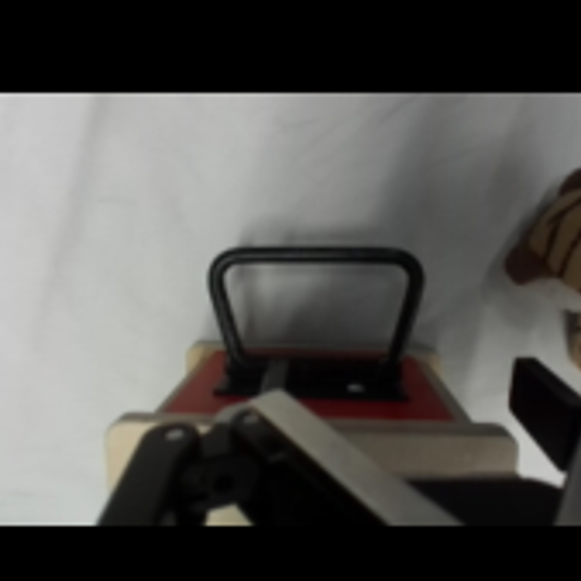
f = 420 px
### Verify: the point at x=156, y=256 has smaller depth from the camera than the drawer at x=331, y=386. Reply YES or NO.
NO

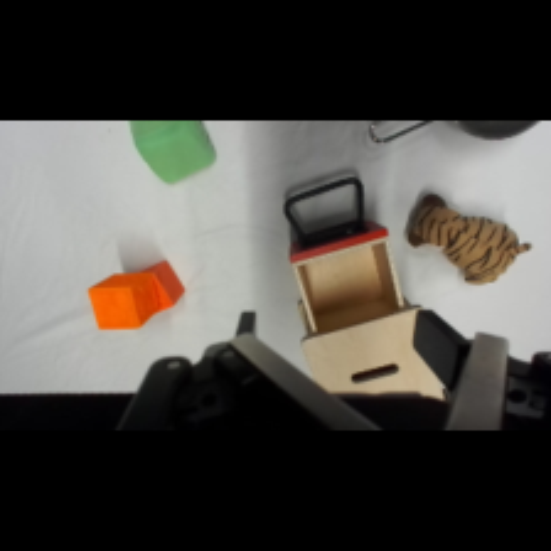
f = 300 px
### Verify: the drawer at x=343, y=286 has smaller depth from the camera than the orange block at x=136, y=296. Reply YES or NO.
NO

